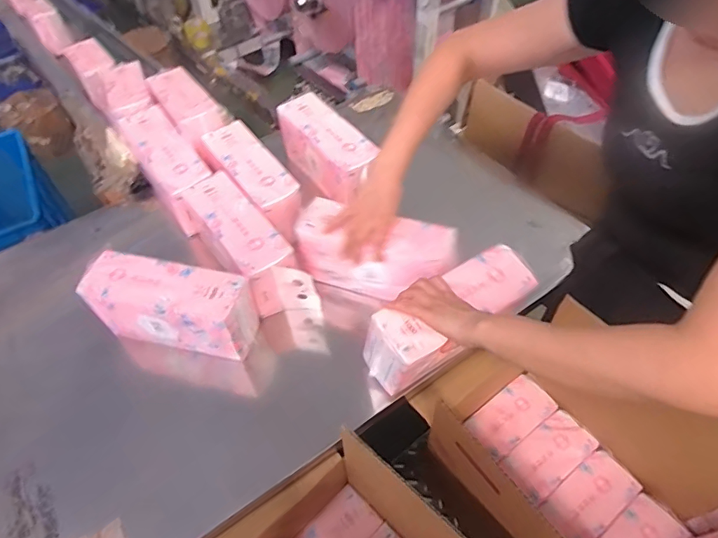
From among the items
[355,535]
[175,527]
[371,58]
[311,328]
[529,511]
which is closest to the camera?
[529,511]

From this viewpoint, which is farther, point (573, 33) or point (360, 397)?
point (360, 397)

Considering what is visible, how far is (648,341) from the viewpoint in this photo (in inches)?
16.75

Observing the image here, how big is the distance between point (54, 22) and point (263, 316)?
165.6 centimetres

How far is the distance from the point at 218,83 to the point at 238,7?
1.601 feet

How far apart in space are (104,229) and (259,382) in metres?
0.453

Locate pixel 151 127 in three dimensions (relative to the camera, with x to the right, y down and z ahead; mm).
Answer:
(-412, -281, 955)

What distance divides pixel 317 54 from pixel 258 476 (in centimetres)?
206.8

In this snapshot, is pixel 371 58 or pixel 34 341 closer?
pixel 34 341

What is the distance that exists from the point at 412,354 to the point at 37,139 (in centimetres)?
219.7

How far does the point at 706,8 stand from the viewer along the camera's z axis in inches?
18.20

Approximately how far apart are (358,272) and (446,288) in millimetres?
200

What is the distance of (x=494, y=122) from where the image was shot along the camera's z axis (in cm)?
107.8

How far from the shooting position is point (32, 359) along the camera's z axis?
81.2 centimetres

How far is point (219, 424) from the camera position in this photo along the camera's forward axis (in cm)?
75.6

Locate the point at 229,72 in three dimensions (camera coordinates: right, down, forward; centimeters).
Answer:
(-64.7, -98.4, 240.0)

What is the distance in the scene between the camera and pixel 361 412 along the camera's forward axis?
788mm

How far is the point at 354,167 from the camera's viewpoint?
2.947 feet

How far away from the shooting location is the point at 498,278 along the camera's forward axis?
0.712 m

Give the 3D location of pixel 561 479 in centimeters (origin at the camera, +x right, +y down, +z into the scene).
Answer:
(33.8, 35.2, 80.1)

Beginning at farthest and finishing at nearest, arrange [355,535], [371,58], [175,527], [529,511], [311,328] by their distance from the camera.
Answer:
[371,58]
[311,328]
[355,535]
[175,527]
[529,511]

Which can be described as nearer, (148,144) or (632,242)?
(632,242)

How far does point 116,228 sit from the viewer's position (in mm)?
988
